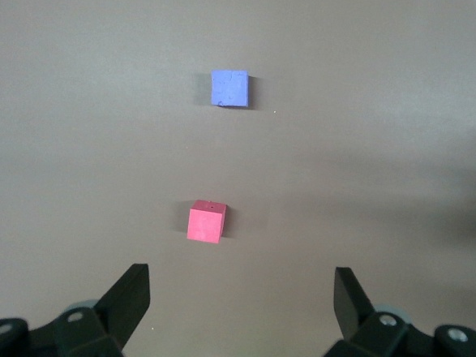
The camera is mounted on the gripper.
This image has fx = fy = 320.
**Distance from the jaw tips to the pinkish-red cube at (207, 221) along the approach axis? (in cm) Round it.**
41 centimeters

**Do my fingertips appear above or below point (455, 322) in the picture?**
Above

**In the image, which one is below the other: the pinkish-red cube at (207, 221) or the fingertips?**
The fingertips

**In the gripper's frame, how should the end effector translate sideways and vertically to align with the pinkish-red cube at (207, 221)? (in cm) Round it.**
Left 9 centimeters; down 8 centimeters

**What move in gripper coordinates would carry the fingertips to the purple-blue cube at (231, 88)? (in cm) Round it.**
Left 4 centimeters; up 16 centimeters; forward 39 centimeters

